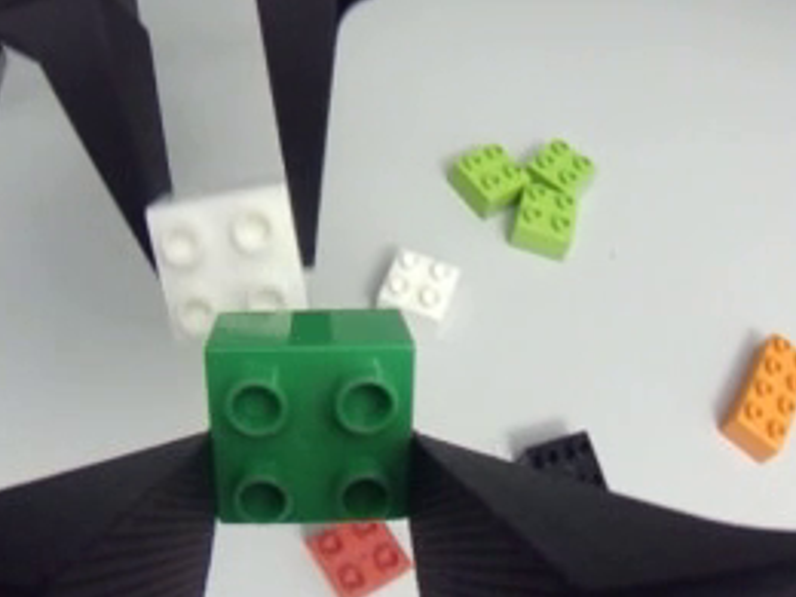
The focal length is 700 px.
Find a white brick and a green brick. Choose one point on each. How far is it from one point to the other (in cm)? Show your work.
White brick: pixel (221, 261), depth ≈ 14.6 cm
Green brick: pixel (310, 414), depth ≈ 11.0 cm
Difference across the image ≈ 3.1 cm
Depth difference = 14.6 - 11.0 = 3.6 cm
Distance = sqrt(difference across the image^2 + depth difference^2) = sqrt(3.1^2 + 3.6^2) = 4.8 cm
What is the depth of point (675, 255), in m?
0.365
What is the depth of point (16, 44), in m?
0.146
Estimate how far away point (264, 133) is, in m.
0.407
